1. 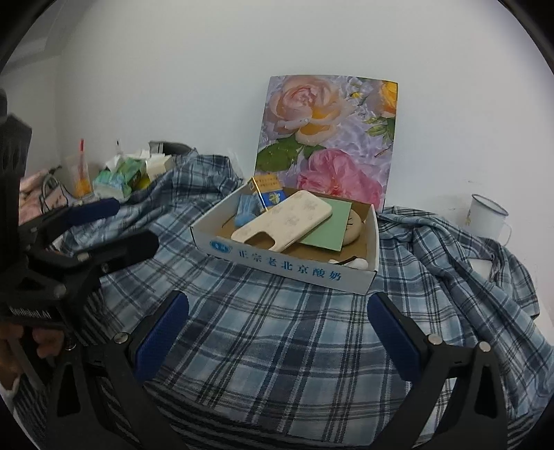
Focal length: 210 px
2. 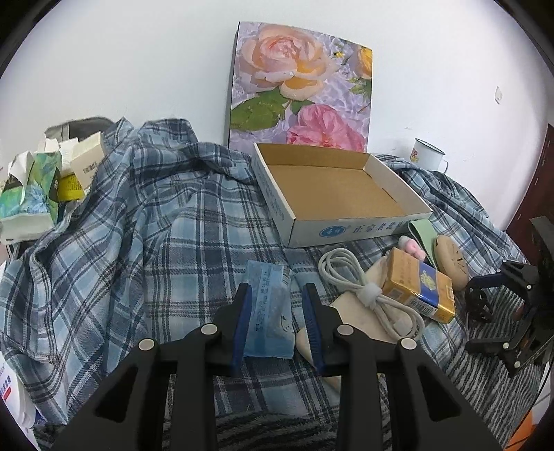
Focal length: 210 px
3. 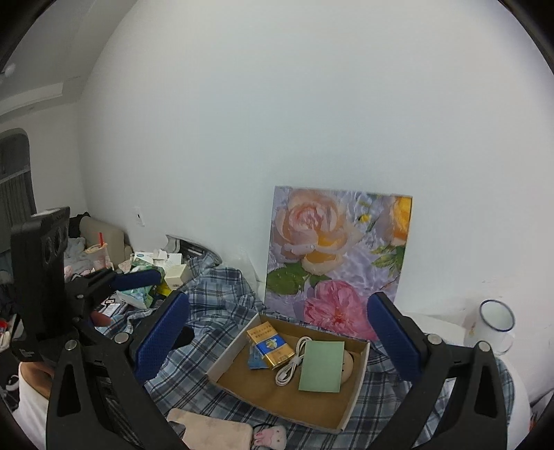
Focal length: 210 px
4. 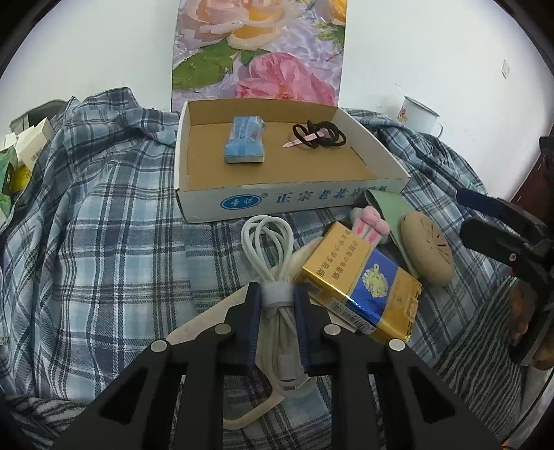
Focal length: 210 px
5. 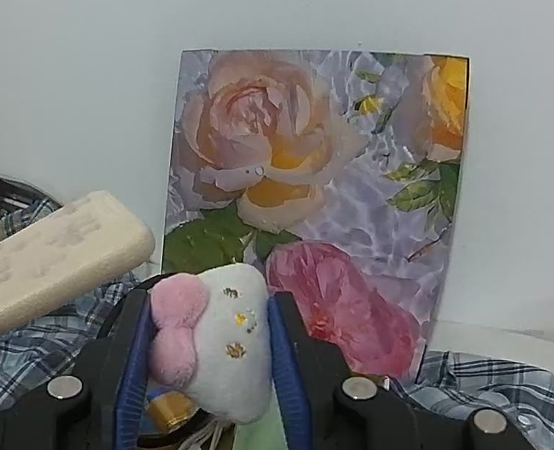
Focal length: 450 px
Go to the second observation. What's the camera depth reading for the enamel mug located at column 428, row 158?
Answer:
46.3 cm.
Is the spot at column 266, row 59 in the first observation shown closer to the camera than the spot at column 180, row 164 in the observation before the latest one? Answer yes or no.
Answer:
No.
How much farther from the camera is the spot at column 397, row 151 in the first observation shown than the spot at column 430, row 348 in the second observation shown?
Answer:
27.6 cm.
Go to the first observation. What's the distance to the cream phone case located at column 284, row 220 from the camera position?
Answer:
30.3 cm.
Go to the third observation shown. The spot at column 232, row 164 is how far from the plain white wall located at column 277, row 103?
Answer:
20.5 cm.
